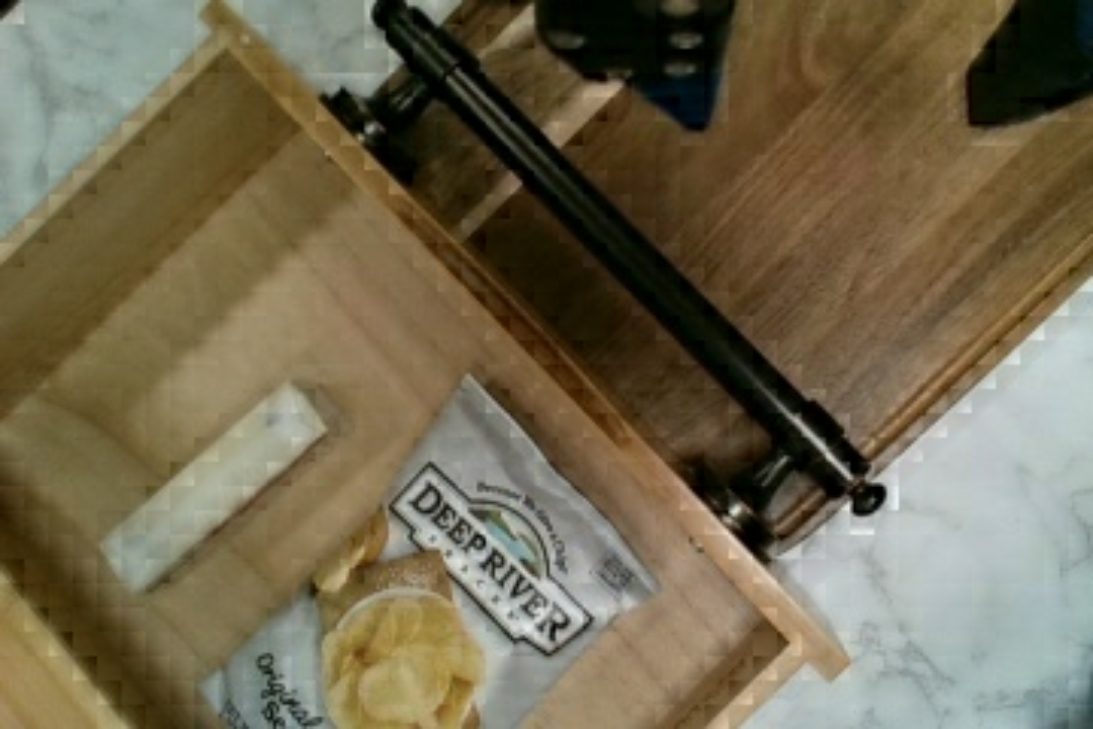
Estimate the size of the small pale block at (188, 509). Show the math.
Physical span ≈ 11.6 cm
Edges: (114, 573), (310, 405)
Span in the image = sqrt((310 - 114)^2 + (573 - 405)^2) = 258 px
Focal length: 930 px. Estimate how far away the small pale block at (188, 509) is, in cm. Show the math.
Depth = focal length * physical span / span in the image = 930 * 11.6 / 258 = 41.8 cm
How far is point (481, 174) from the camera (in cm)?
46.6
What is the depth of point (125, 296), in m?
0.462
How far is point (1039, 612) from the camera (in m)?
0.442
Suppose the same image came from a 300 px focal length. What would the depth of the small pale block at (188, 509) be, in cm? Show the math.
Depth = focal length * physical span / span in the image = 300 * 11.6 / 258 = 13.5 cm
